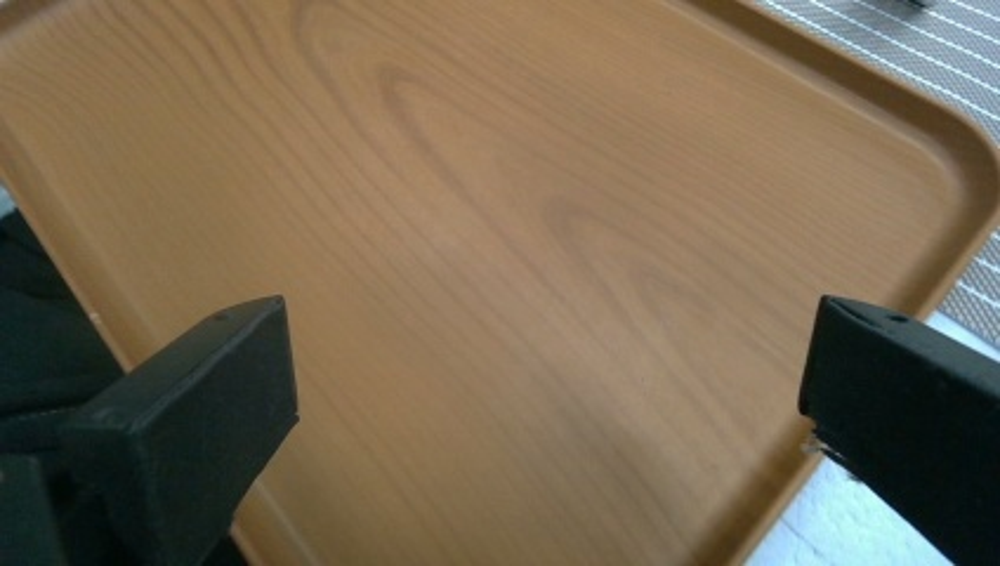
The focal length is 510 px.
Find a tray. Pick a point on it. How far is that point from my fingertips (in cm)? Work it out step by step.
Where the fingertips would meet: at (539, 312), depth ~ 11.2 cm
Tray: at (553, 194), depth ~ 19.1 cm
Ahead = object depth - fingertip depth = 19.1 - 11.2 = 7.9 cm
Right of the fingertips ~ 1.1 cm
Down from the fingertips ~ -3.9 cm
Straight-line distance = sqrt(ahead**2 + right**2 + down**2) = sqrt(7.9**2 + 1.1**2 + (-3.9)**2) = 8.9 cm
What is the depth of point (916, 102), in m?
0.186
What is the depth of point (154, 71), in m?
0.232
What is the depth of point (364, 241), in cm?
18.9
